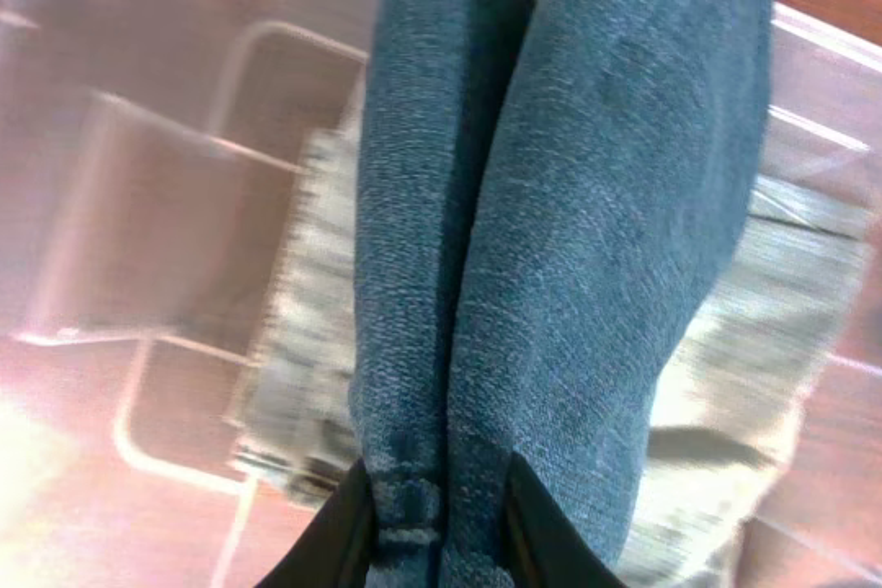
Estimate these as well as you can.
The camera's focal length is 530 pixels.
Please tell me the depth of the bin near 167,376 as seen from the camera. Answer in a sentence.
In camera coordinates, the bin near 167,376 has a depth of 28.5 cm.
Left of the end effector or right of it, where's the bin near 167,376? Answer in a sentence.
Compared with the jaws, the bin near 167,376 is off to the left.
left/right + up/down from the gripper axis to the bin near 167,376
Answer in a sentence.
The alignment correction needed for the bin near 167,376 in gripper coordinates is 15.2 cm to the left and 9.3 cm down.
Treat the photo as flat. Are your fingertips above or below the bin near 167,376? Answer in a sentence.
In the photo, the fingertips are below the bin near 167,376.
